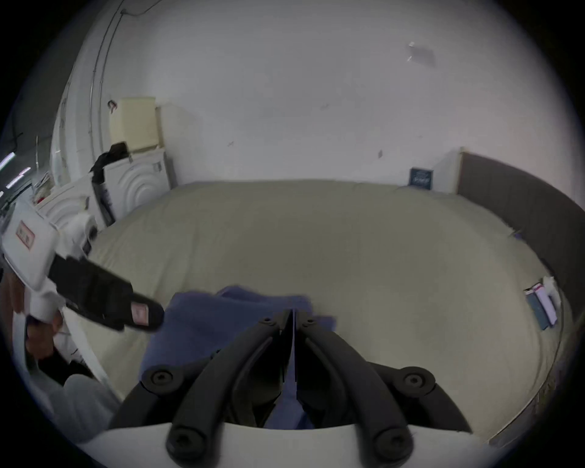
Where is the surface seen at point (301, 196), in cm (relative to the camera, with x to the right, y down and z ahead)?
(3.8, -15.7, 70.2)

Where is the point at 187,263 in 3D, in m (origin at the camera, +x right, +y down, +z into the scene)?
(-0.232, 0.064, 0.335)

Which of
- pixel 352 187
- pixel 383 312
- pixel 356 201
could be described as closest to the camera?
pixel 383 312

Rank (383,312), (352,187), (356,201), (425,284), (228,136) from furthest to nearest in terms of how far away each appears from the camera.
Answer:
1. (228,136)
2. (352,187)
3. (356,201)
4. (425,284)
5. (383,312)

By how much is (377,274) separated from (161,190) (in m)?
1.464

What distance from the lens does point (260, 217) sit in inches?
20.43

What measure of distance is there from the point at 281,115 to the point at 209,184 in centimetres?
66.0

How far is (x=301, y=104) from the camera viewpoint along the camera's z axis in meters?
0.834

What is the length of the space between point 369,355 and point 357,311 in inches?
2.76

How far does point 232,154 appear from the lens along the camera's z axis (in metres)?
1.060

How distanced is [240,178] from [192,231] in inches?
30.75

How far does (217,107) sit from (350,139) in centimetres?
90.5

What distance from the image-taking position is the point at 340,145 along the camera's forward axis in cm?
91.8

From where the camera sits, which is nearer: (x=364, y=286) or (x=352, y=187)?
(x=364, y=286)

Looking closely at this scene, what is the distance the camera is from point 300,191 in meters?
0.762

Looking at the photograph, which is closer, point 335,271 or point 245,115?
point 335,271

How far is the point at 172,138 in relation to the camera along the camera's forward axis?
105.2 centimetres

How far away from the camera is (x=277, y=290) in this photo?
0.276 metres

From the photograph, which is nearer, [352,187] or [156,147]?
[352,187]

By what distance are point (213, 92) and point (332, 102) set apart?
0.802 m

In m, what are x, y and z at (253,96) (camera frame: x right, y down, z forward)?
(-0.244, -0.866, 0.842)

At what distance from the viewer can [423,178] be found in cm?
88.0

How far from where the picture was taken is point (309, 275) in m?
0.301
